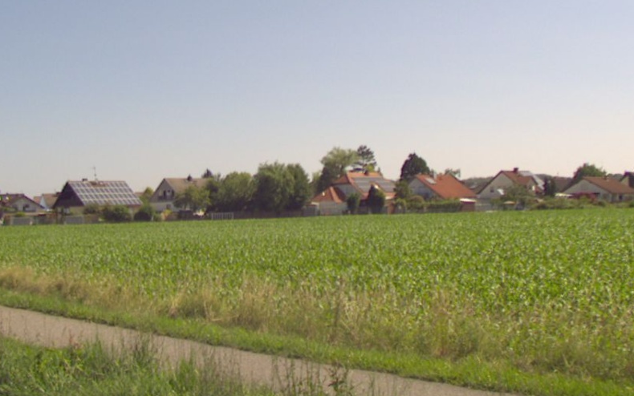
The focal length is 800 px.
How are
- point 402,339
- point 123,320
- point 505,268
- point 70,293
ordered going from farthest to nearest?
point 505,268 → point 70,293 → point 123,320 → point 402,339

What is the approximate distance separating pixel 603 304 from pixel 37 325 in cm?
1055

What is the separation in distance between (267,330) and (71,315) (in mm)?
3528

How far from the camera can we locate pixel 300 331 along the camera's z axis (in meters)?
10.9

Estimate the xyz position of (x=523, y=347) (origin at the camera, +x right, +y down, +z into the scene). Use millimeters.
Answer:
(2171, 1557, 8909)

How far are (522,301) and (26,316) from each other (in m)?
9.23

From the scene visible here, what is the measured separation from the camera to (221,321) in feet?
38.4

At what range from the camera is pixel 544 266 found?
2162cm

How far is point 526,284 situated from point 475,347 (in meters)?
9.53

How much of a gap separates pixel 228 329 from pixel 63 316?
10.9ft

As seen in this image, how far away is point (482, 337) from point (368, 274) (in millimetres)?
12960

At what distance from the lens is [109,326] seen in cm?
1163

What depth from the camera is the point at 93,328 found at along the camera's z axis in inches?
448

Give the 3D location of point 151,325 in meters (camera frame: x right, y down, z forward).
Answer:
(-2.40, 1.80, 11.36)

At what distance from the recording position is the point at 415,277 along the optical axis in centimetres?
2079

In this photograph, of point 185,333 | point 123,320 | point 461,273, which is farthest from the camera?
point 461,273

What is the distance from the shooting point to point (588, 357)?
871cm

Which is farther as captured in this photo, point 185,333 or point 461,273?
point 461,273

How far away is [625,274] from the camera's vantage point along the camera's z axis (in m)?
20.3

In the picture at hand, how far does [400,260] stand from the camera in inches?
975

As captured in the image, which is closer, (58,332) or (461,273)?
(58,332)

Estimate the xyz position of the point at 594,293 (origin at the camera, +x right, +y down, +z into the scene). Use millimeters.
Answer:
(5759, 1959, 17742)

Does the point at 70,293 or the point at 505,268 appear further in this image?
the point at 505,268
